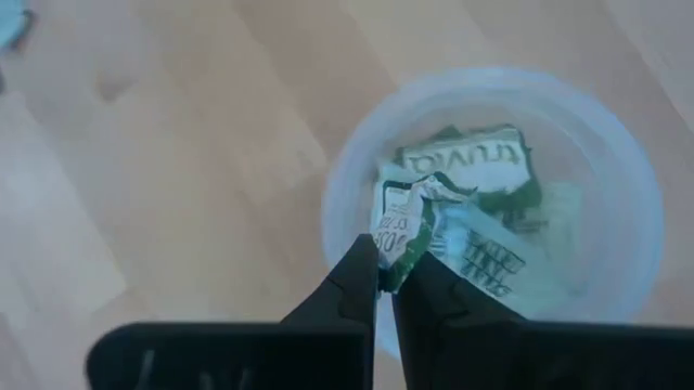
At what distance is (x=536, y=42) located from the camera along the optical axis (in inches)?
6.08

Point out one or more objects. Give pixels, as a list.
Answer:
- bin (607, 163)

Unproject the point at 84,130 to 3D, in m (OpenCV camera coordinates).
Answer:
(-0.153, -0.038, 0.204)

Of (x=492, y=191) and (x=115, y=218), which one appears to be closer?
(x=492, y=191)

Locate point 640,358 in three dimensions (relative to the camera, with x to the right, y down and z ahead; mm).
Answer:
(29, 16, 34)

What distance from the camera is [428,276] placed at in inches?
2.93

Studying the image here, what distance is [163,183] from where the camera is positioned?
0.639ft

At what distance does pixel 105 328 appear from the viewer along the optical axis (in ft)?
0.676

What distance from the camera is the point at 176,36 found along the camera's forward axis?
0.622 ft

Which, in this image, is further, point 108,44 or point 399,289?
point 108,44

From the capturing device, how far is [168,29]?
19.0 cm

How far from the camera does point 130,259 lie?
7.90 inches

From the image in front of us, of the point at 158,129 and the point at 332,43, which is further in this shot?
the point at 158,129

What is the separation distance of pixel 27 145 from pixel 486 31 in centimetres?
26.6

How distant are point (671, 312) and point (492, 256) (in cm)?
8.9

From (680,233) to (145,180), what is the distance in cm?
25.9

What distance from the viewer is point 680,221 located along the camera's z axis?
0.480 feet
